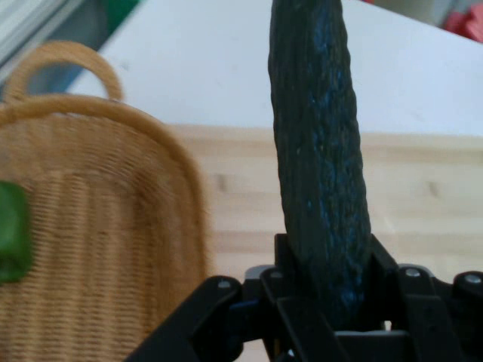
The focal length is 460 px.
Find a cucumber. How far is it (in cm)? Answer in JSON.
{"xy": [319, 151], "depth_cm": 14.7}
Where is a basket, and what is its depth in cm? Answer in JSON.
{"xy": [105, 249], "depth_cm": 43.4}
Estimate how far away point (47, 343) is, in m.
0.385
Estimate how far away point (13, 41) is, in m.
0.555
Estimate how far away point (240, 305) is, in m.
0.131
